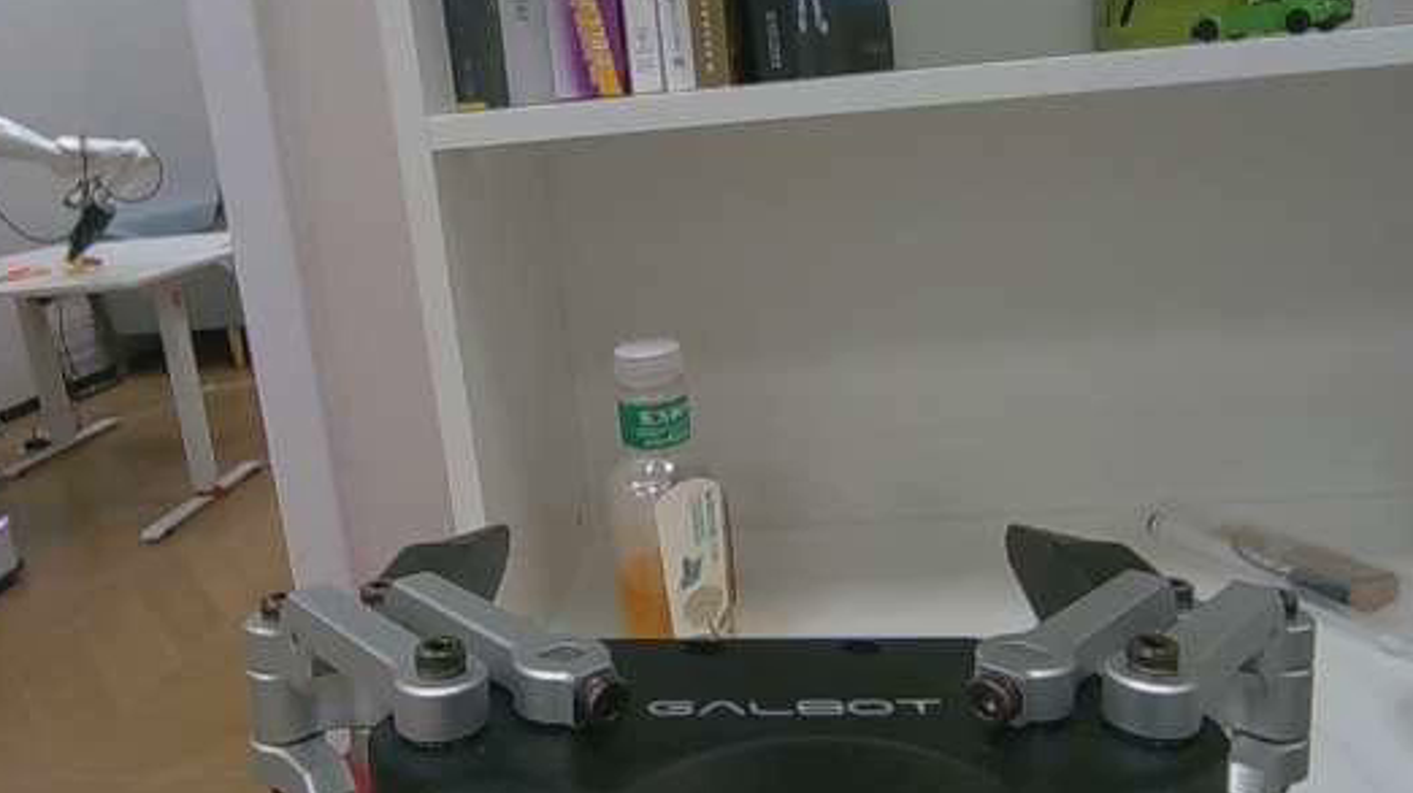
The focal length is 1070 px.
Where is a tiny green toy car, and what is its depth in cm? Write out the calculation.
Location: (1287, 9)
Edge pixels: (1199, 20), (1355, 6)
Span in the image = √((1355 − 1199)² + (20 − 6)²) = 157 px
Real span ≈ 8.2 cm
Distance = focal length × real span ÷ span in the image = 1070 × 8.2 ÷ 157 = 55.9 cm
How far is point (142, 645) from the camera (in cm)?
238.7
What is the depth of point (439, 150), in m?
0.562
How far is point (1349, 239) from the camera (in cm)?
75.6
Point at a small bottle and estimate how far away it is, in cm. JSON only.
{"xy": [656, 461], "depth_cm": 61.4}
